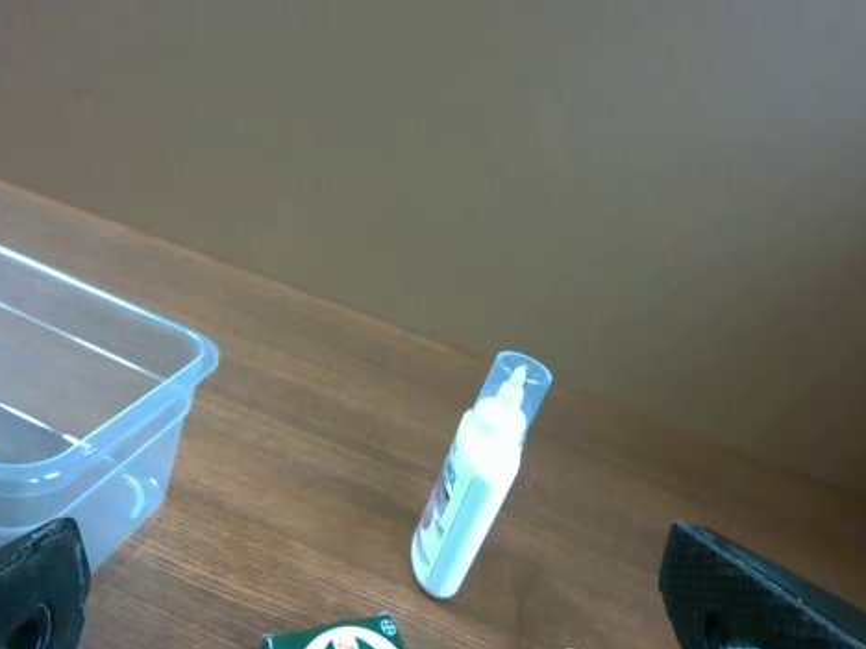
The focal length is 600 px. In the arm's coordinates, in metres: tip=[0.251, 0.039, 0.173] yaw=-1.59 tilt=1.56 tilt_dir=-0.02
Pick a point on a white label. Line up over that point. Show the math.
White label: pixel (456, 477)
Where the gripper would land: below the image
Offset right in the image ~ 0.070 m
Offset up in the image ~ 0.178 m
Image right, in the arm's axes = (cos(yaw), sin(yaw)) = (cos(-1.59), sin(-1.59)) = (-0.019, -1.000)
Image up, in the arm's axes = (-sin(yaw), cos(yaw)) = (1.000, -0.019)
Move = offset right * image right + offset up * image up = 0.070 * (-0.019, -1.000) + 0.178 * (1.000, -0.019) = (0.177, -0.073) m
Goal = tip + move = (0.251, 0.039) + (0.177, -0.073) = (0.428, -0.034) m
Distance to move = sqrt(0.177**2 + (-0.073)**2) = 0.191 m
Already lined up (within 0.02 m)? 0.191 >= 0.02, so no
